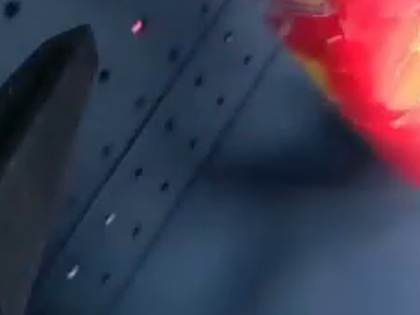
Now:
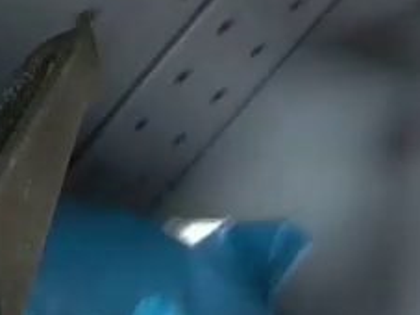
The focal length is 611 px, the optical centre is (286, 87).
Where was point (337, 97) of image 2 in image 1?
[238, 216]
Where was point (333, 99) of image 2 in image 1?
[235, 218]
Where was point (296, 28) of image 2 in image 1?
[195, 163]
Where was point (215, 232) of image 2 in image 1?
out of view
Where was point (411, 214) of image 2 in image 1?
[317, 303]
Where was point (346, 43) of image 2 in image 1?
[239, 169]
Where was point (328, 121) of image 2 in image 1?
[234, 237]
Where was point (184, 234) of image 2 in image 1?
out of view
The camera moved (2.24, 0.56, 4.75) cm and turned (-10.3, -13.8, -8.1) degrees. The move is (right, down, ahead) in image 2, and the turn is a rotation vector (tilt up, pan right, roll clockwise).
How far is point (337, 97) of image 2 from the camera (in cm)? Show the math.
Match in image 1: (238, 216)
Lens distortion: small
Without the rotation = (238, 216) rotated by (10.3, 13.8, 8.1) degrees = (376, 107)
Shift in x = 376 - 337 = 39 px
Pixels from centre = 376 - 286 = 90 px
Depth = (focal length · move right - pixels from centre · move ahead) / shift = (611 · 2.24 - 90 · 4.75) / 39 = (1368.64 - 427.5) / 39 = 941.14 / 39 = 24.1 cm
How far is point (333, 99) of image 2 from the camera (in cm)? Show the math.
Match in image 1: (235, 218)
Lens distortion: small
Without the rotation = (235, 218) rotated by (10.3, 13.8, 8.1) degrees = (372, 109)
Shift in x = 372 - 333 = 39 px
Pixels from centre = 372 - 286 = 86 px
Depth = (focal length · move right - pixels from centre · move ahead) / shift = (611 · 2.24 - 86 · 4.75) / 39 = (1368.64 - 408.5) / 39 = 960.14 / 39 = 24.6 cm
